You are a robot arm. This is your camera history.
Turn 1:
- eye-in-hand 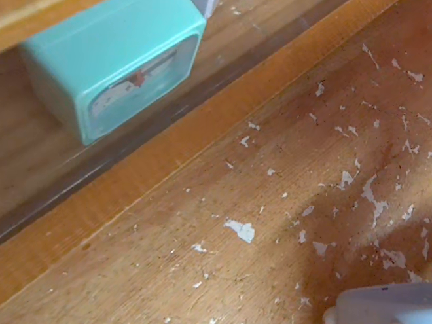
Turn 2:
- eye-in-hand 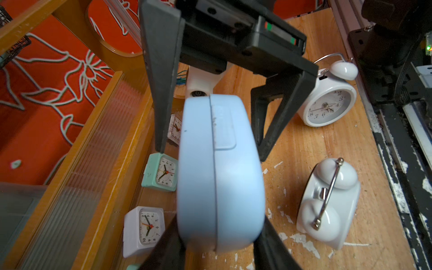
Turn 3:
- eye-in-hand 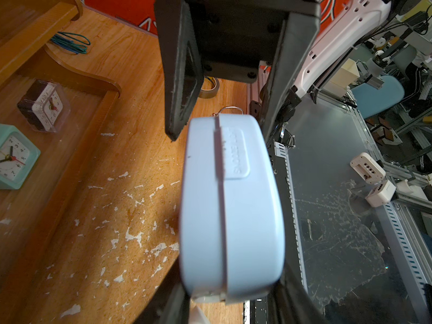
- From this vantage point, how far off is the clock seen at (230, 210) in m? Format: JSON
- {"result_m": 0.068}
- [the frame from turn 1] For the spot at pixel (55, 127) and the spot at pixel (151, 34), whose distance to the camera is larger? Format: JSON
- {"result": "spot at pixel (55, 127)"}
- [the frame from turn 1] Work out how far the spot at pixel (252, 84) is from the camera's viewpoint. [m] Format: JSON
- {"result_m": 0.256}
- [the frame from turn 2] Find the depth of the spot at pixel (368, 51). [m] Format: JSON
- {"result_m": 0.289}
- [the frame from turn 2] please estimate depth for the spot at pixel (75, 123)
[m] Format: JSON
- {"result_m": 0.464}
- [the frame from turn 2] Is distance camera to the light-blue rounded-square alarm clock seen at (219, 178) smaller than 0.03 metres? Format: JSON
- {"result": false}
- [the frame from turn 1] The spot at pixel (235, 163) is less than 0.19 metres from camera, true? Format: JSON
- {"result": false}
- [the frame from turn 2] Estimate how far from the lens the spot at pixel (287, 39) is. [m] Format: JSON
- {"result_m": 0.104}
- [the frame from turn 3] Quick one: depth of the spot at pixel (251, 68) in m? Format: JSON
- {"result_m": 0.147}
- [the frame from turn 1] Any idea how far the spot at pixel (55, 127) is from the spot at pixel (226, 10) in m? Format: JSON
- {"result_m": 0.111}
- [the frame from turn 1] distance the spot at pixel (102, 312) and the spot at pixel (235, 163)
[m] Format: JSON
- {"result_m": 0.095}
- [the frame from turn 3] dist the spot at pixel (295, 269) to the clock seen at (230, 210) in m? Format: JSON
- {"result_m": 0.354}
